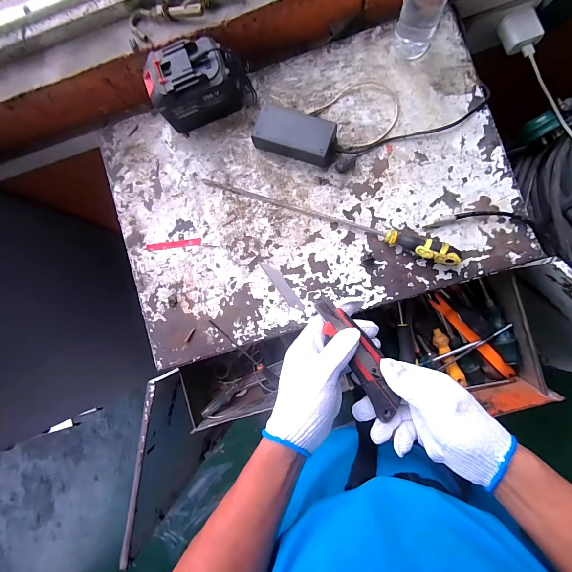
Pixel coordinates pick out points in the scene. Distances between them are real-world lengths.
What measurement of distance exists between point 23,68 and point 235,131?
0.31 m

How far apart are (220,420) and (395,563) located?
1.073ft

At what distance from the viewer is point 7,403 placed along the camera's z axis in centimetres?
59.5

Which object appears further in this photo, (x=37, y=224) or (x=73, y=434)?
(x=73, y=434)

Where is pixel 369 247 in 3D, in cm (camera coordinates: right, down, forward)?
(12.3, -5.7, 46.4)

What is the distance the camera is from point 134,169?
51.1 centimetres

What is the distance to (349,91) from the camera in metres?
0.48

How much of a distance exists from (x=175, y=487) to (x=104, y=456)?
95.0cm

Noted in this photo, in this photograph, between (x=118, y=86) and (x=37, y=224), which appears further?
(x=37, y=224)

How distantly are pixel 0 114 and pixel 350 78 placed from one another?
524 mm

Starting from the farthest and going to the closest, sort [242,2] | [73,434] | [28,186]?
[73,434], [28,186], [242,2]

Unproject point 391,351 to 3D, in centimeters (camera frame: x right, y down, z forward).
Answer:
(18.0, 11.3, 54.1)

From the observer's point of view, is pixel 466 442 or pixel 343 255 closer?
pixel 466 442

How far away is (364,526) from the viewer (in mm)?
288

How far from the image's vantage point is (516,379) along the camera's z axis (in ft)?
1.78

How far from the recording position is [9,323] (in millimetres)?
637

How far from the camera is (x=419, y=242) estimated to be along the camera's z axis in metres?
0.44

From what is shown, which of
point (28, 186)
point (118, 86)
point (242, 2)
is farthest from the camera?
point (28, 186)

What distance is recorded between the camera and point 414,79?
46.6cm

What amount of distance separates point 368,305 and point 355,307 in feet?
0.34

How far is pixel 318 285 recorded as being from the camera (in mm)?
470

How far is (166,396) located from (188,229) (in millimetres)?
303

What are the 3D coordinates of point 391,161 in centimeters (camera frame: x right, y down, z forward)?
(15.6, -18.3, 46.4)
